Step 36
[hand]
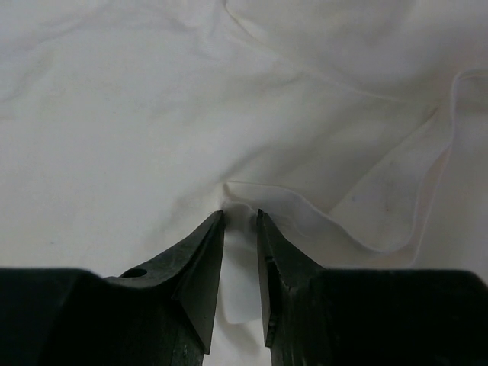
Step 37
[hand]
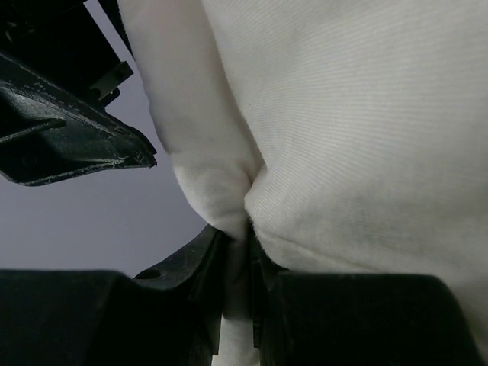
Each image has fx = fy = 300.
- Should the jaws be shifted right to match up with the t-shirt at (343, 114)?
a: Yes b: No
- a
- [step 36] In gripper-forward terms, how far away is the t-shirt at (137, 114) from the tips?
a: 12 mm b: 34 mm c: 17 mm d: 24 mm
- b
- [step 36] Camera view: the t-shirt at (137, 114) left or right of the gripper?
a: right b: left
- b
